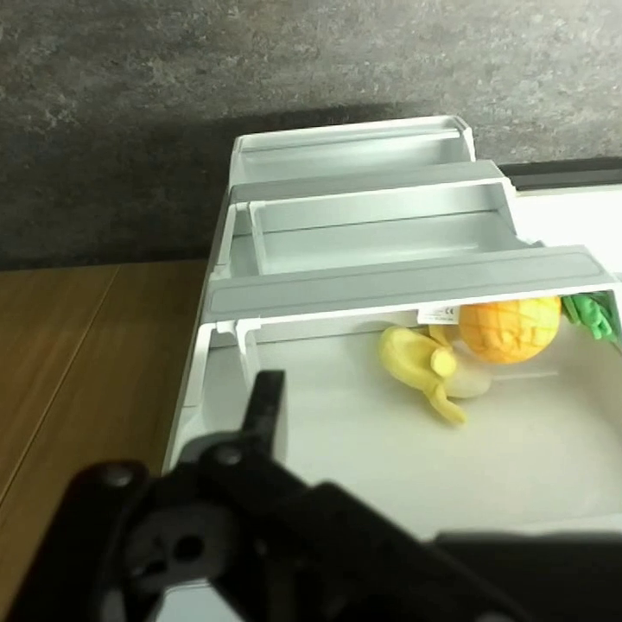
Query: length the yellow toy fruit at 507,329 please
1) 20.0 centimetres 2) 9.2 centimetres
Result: 2) 9.2 centimetres
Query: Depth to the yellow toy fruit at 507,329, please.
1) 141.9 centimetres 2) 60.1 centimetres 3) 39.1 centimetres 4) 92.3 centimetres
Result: 2) 60.1 centimetres
